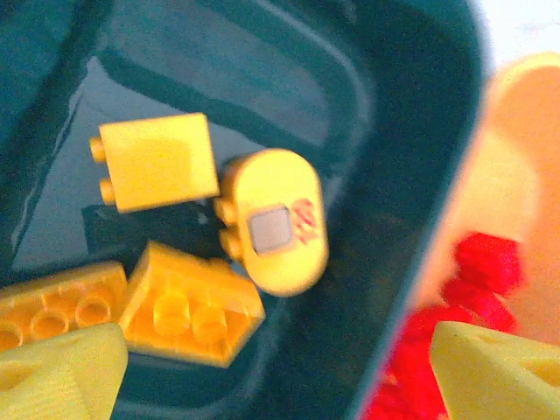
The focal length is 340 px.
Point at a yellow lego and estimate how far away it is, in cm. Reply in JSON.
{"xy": [158, 157], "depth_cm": 12.8}
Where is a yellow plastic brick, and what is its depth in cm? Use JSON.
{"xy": [193, 311], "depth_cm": 13.1}
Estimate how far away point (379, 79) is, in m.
0.18
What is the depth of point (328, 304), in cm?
16.9
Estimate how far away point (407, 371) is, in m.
0.19
